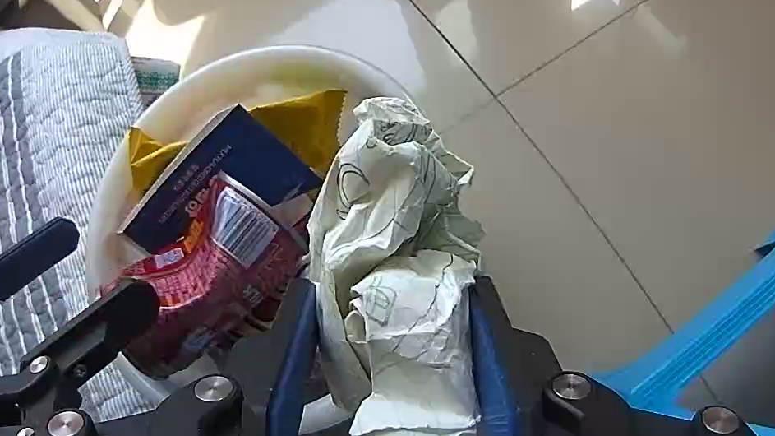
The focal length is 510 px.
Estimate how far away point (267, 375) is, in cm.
8.3
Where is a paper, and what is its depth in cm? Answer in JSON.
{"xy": [394, 252], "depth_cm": 12.2}
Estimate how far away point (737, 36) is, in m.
0.514
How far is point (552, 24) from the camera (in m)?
0.582
